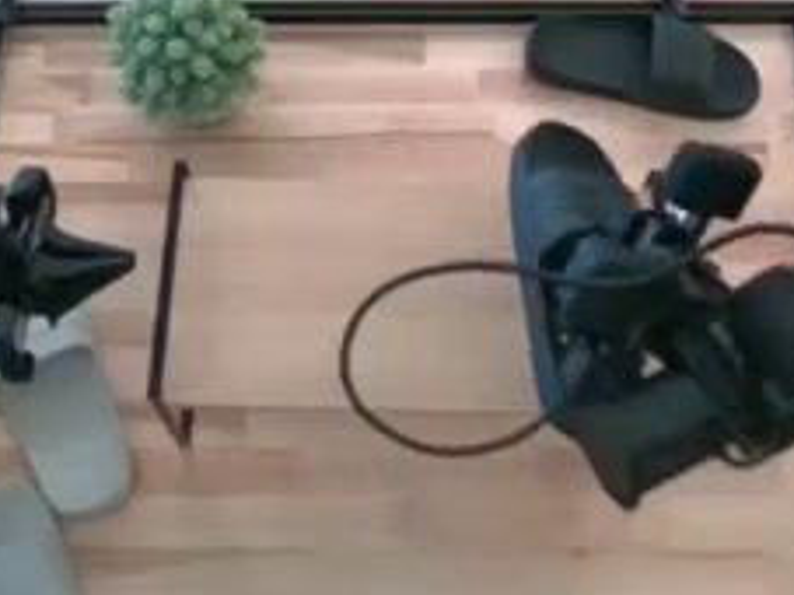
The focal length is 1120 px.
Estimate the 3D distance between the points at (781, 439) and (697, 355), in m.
0.059
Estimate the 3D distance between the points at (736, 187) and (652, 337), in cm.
10.6
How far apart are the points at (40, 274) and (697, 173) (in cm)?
48.4
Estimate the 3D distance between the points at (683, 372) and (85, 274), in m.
0.470
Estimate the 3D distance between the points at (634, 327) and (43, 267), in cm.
44.5
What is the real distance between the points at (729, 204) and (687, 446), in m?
0.161
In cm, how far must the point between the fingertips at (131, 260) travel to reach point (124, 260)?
0.9
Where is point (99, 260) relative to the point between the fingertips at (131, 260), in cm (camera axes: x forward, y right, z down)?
-1.1, -2.2, -0.1
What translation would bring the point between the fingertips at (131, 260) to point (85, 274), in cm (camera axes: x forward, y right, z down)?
-1.6, -3.2, 1.0
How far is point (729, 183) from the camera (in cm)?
67.8
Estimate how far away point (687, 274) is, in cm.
67.8
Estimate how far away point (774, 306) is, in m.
0.565
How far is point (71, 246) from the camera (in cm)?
87.8
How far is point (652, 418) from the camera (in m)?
0.596
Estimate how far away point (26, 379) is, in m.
0.823
